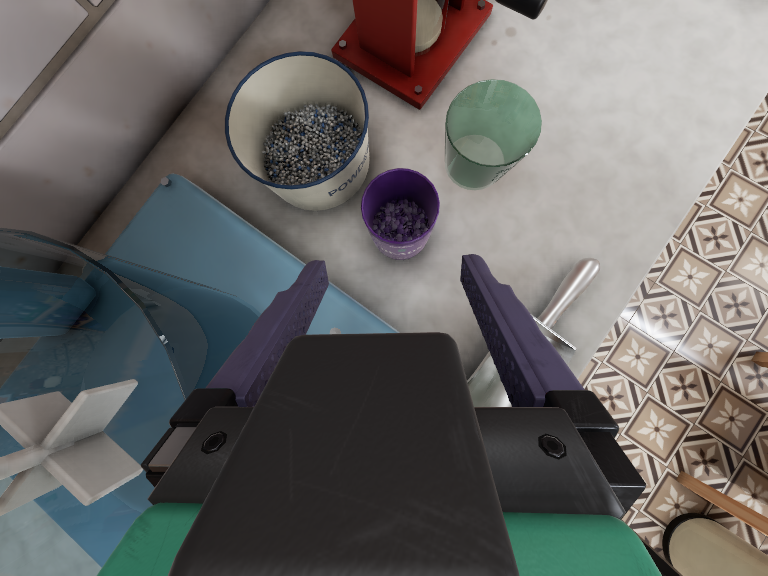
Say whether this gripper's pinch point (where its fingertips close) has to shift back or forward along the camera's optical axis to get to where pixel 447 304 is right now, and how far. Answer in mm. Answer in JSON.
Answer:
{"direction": "forward", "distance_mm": 155}

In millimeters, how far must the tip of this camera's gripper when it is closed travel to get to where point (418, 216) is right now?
159

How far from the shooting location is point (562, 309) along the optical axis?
0.286m

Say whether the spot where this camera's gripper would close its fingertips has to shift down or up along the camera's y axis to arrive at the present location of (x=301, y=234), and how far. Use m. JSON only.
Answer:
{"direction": "up", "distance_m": 0.056}

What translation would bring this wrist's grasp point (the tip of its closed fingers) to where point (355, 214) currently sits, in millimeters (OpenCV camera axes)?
(-41, -80, 174)

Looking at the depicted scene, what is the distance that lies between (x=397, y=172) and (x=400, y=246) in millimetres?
70

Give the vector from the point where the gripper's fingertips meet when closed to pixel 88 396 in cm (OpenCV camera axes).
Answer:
(-18.7, 7.8, 0.2)

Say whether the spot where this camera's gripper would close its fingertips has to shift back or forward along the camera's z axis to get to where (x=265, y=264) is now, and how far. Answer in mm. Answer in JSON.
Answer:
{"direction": "forward", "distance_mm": 122}

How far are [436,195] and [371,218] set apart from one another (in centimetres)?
8.1

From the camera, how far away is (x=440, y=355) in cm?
4.5

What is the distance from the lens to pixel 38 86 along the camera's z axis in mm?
262

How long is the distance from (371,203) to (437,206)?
0.235ft

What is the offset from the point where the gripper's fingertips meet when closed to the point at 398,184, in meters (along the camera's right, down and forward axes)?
(0.009, -0.094, 0.113)

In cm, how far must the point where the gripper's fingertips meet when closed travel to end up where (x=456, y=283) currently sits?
17.6

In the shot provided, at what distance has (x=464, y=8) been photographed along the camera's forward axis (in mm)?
347

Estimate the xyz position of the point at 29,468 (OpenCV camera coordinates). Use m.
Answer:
(-0.213, 0.108, 0.166)

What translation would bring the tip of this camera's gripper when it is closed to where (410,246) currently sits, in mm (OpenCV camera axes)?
(20, -29, 95)

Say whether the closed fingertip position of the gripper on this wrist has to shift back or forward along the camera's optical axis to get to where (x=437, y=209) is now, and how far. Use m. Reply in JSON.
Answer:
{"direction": "forward", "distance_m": 0.081}

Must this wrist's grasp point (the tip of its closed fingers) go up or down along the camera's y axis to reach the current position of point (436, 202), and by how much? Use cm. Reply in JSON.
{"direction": "up", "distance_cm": 6.8}

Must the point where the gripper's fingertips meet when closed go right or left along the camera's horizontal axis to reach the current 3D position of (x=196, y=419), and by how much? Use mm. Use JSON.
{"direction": "left", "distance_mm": 54}
